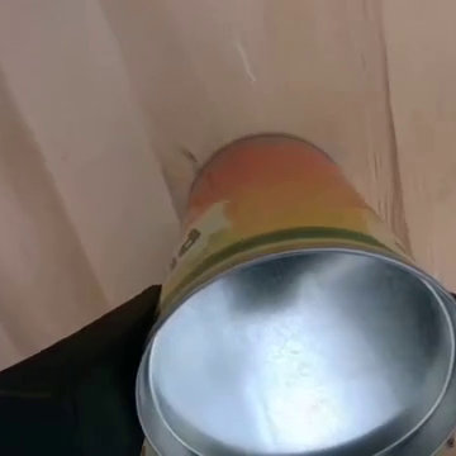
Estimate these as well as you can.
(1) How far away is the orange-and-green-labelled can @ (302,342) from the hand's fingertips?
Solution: 2.3 cm
